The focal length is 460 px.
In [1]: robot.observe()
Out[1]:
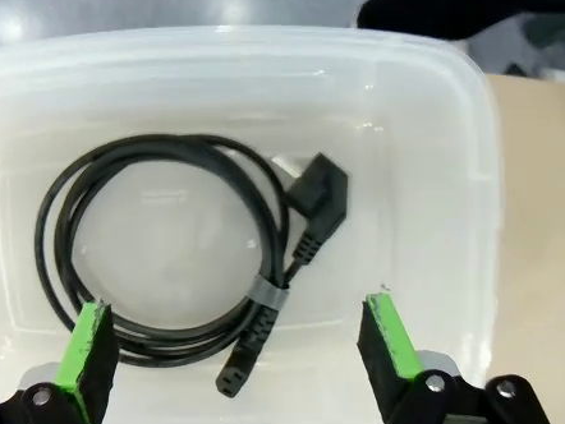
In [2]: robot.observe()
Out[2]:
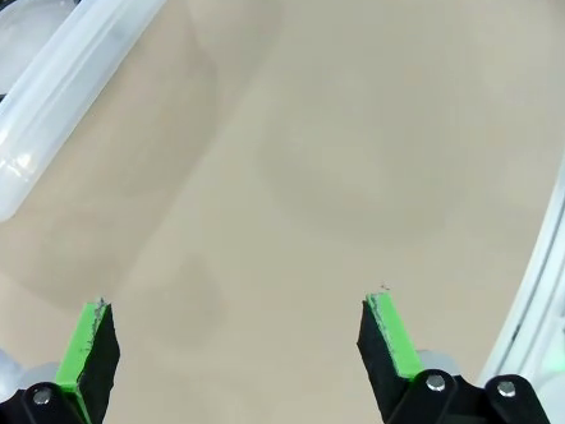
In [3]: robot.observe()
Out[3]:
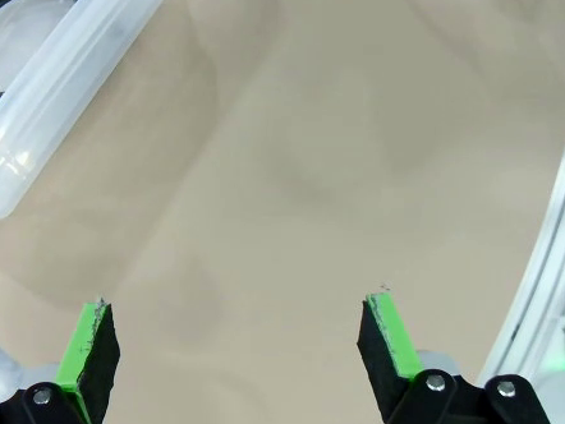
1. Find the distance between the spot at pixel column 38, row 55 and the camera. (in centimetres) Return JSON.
{"result_cm": 24.8}
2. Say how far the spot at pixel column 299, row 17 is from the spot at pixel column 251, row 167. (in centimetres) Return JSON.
{"result_cm": 15.2}
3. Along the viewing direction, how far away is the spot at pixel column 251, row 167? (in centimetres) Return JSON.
{"result_cm": 36.2}
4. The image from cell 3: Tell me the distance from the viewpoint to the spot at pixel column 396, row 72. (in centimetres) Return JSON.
{"result_cm": 39.2}
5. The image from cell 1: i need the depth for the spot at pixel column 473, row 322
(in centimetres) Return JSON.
{"result_cm": 21.1}
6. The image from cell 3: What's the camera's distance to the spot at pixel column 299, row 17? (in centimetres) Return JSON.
{"result_cm": 39.7}
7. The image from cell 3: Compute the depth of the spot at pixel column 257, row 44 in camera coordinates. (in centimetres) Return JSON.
{"result_cm": 38.7}
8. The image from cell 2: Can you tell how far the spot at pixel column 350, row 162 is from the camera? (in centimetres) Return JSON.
{"result_cm": 37.1}
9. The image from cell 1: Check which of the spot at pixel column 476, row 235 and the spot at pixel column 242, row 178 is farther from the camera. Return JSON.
{"result": "spot at pixel column 242, row 178"}
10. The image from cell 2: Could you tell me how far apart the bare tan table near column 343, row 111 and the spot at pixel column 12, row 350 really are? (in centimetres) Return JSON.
{"result_cm": 33.7}
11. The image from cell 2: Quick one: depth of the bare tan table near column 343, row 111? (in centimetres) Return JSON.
{"result_cm": 38.1}
